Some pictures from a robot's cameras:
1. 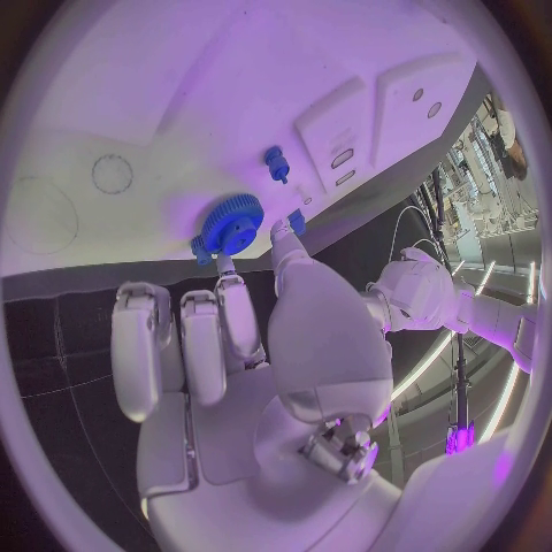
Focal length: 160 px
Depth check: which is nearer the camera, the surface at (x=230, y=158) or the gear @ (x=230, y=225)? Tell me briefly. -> the surface at (x=230, y=158)
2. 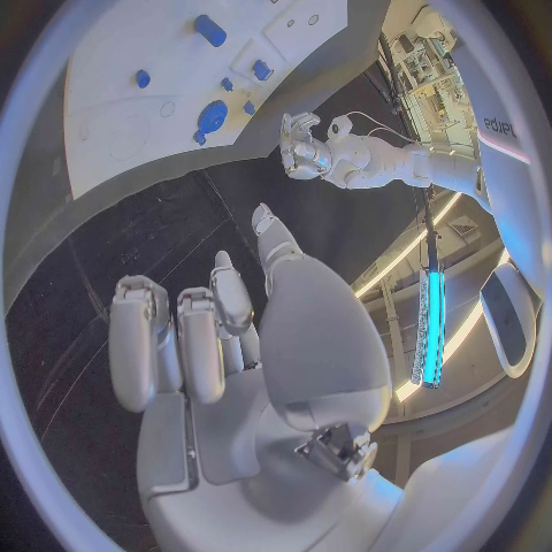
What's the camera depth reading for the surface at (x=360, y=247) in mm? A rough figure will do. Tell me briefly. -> That's 1143 mm.
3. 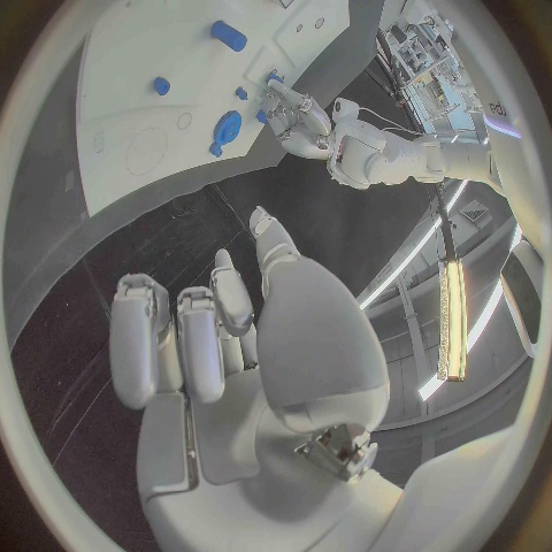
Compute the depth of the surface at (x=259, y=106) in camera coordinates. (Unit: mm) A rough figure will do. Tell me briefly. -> It's 257 mm away.
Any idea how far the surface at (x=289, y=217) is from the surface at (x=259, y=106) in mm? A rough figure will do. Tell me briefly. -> Approximately 808 mm.
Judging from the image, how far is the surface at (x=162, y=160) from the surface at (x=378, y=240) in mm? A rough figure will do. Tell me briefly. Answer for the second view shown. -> They're about 1436 mm apart.
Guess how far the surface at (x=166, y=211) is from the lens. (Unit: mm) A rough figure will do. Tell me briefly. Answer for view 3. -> It's 677 mm away.
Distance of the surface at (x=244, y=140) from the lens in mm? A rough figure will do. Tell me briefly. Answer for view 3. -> It's 338 mm away.
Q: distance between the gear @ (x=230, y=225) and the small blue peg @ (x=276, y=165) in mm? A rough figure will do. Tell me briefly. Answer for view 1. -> Somewhere around 56 mm.
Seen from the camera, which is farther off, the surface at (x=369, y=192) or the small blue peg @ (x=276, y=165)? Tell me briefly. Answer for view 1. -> The surface at (x=369, y=192), by depth.
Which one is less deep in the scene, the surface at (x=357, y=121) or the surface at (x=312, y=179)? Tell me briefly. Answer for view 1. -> Looks like the surface at (x=357, y=121).
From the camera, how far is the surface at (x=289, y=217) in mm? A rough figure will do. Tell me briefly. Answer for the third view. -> I'd say 1050 mm.
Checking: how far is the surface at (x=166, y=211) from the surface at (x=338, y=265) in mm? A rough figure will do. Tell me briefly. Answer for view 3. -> That's roughly 1204 mm.
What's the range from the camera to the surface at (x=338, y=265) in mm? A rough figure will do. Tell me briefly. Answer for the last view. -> Estimated at 1158 mm.
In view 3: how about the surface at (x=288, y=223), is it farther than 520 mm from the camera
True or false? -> true
